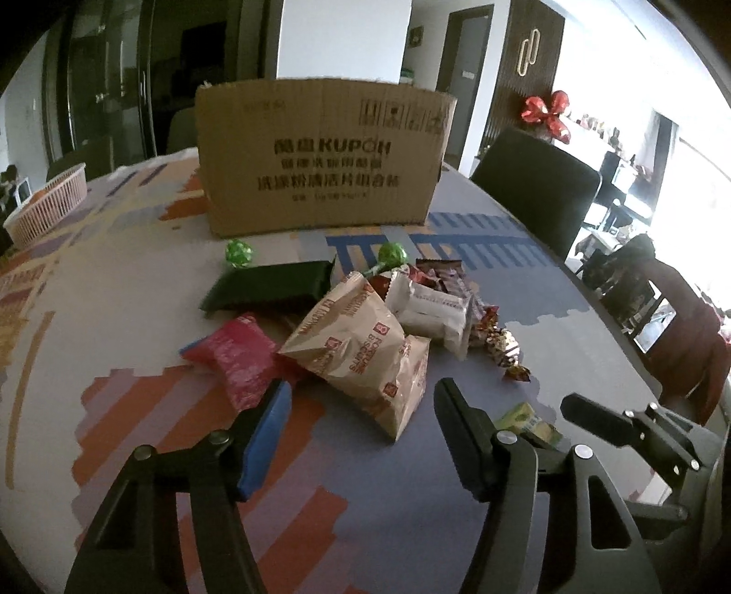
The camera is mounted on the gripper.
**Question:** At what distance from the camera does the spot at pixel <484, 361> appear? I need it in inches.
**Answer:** 7.3 in

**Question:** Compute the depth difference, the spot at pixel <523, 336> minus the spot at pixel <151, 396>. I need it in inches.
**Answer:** 2.8 in

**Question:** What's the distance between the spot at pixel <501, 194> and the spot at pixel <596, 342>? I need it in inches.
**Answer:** 24.4 in

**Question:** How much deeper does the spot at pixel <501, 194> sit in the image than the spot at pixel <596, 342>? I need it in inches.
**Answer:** 18.7 in

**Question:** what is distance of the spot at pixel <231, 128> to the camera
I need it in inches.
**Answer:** 6.8 in

